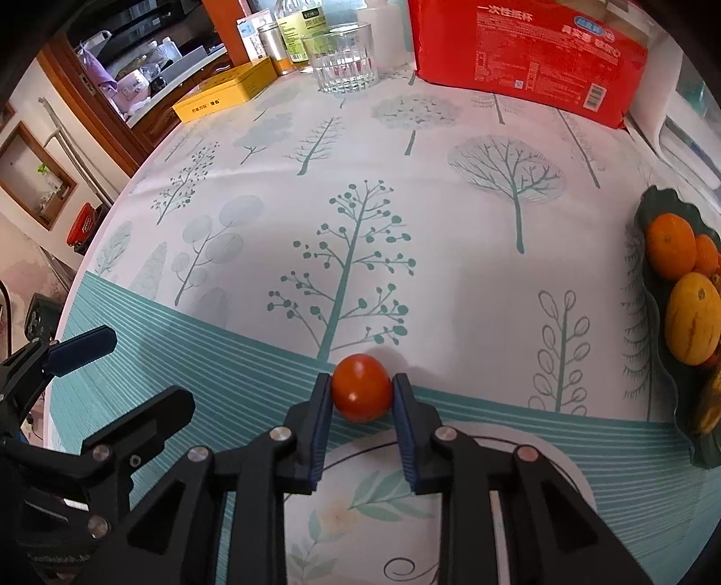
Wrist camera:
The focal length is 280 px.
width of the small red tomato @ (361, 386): 2.5 centimeters
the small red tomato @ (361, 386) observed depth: 10.7 centimeters
